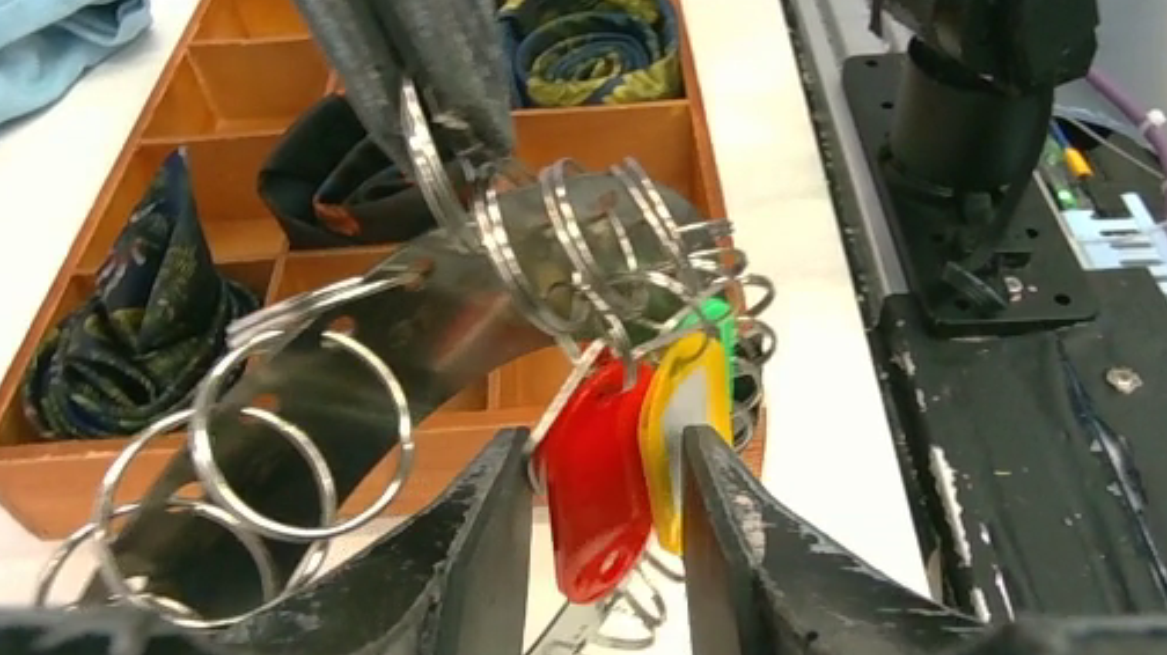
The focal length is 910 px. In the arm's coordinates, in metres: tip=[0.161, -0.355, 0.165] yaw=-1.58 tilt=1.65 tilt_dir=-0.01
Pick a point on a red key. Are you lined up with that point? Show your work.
Red key: at (591, 445)
Going straight down, the gripper lands at: (604, 443)
Error right in the image ~ 0.000 m
Error up in the image ~ -0.013 m
Image right, in the arm's axes = (cos(yaw), sin(yaw)) = (cos(-1.58), sin(-1.58)) = (-0.009, -1.000)
Image up, in the arm's axes = (-sin(yaw), cos(yaw)) = (1.000, -0.009)
Move = error right * image right + error up * image up = 0.000 * (-0.009, -1.000) + (-0.013) * (1.000, -0.009) = (-0.013, 0.000) m
Target = tip + move = (0.161, -0.355) + (-0.013, 0.000) = (0.148, -0.355) m
Length of the move = sqrt((-0.013)**2 + 0.000**2) = 0.013 m
Lined up (within 0.02 m)? 0.013 < 0.02, so yes
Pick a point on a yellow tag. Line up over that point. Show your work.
Yellow tag: at (688, 385)
Going straight down, the gripper lands at: (604, 443)
Error right in the image ~ 0.014 m
Error up in the image ~ -0.005 m, after correcting for the viewing angle (in raw pixels, the point is above the landing spot)
Image right, in the arm's axes = (cos(yaw), sin(yaw)) = (cos(-1.58), sin(-1.58)) = (-0.009, -1.000)
Image up, in the arm's axes = (-sin(yaw), cos(yaw)) = (1.000, -0.009)
Move = error right * image right + error up * image up = 0.014 * (-0.009, -1.000) + (-0.005) * (1.000, -0.009) = (-0.005, -0.014) m
Target = tip + move = (0.161, -0.355) + (-0.005, -0.014) = (0.156, -0.369) m
Length of the move = sqrt((-0.005)**2 + (-0.014)**2) = 0.015 m
Lined up already (within 0.02 m)? 0.015 < 0.02, so yes
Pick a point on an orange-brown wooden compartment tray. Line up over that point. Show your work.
Orange-brown wooden compartment tray: at (246, 68)
Going straight down, the gripper lands at: (604, 443)
Error right in the image ~ -0.199 m
Error up in the image ~ 0.331 m
Image right, in the arm's axes = (cos(yaw), sin(yaw)) = (cos(-1.58), sin(-1.58)) = (-0.009, -1.000)
Image up, in the arm's axes = (-sin(yaw), cos(yaw)) = (1.000, -0.009)
Move = error right * image right + error up * image up = -0.199 * (-0.009, -1.000) + 0.331 * (1.000, -0.009) = (0.333, 0.196) m
Target = tip + move = (0.161, -0.355) + (0.333, 0.196) = (0.494, -0.159) m
Length of the move = sqrt(0.333**2 + 0.196**2) = 0.386 m
Lined up already (within 0.02 m)? 0.386 >= 0.02, so no
